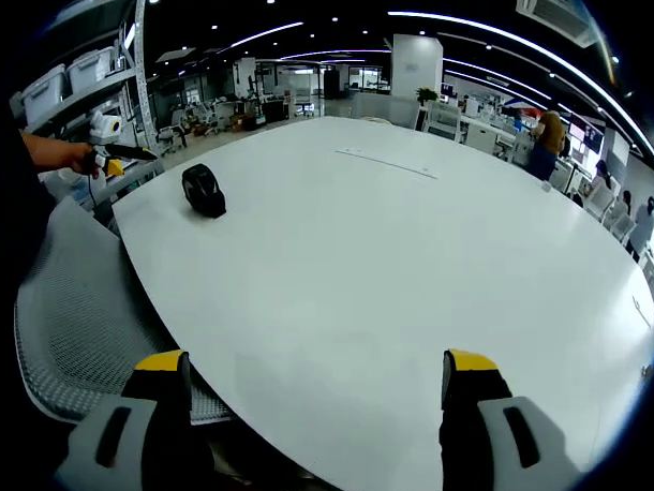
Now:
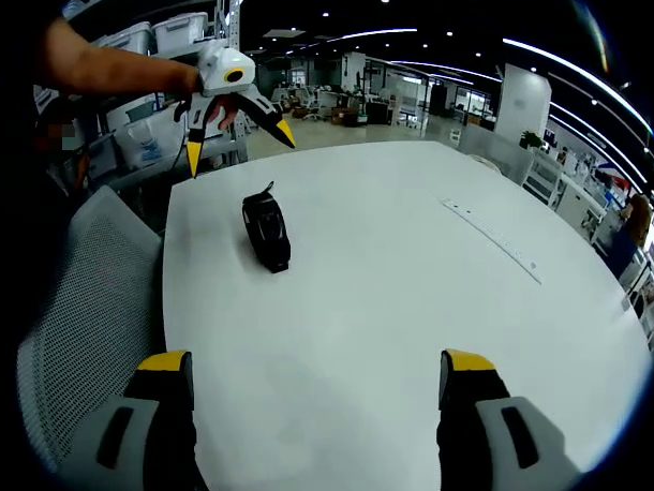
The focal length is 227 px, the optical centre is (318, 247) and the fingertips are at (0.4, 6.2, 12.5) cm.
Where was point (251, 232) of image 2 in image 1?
[193, 194]
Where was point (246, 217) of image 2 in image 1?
[187, 184]
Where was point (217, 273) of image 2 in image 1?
[172, 234]
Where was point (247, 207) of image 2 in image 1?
[186, 177]
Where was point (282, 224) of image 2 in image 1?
[215, 182]
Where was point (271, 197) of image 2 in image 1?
[204, 165]
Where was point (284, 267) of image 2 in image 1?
[223, 211]
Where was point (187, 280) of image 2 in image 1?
[151, 249]
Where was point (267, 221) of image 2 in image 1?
[204, 177]
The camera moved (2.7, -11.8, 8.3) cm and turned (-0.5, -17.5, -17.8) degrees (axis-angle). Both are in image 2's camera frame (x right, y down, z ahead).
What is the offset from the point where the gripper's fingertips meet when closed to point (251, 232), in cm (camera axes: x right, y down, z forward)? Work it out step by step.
Match in image 1: (193, 194)
Lens distortion: too large to triangulate
Depth by eye ≈ 30.4 cm
Right of the camera ≈ -9.3 cm
Down from the camera ≈ -2.1 cm
Offset = (right, down, depth) - fingertips = (-9.3, -2.1, 30.4) - (0.4, 6.2, 12.5) = (-9.7, -8.3, 17.9) cm
If I closed now, would that point be between the fingertips? no
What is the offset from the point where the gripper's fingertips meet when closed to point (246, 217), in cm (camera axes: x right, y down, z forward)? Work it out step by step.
Match in image 1: (187, 184)
Lens distortion: too large to triangulate
Depth by eye ≈ 30.9 cm
Right of the camera ≈ -10.3 cm
Down from the camera ≈ -4.3 cm
Offset = (right, down, depth) - fingertips = (-10.3, -4.3, 30.9) - (0.4, 6.2, 12.5) = (-10.7, -10.5, 18.4) cm
If I closed now, would that point be between the fingertips? no
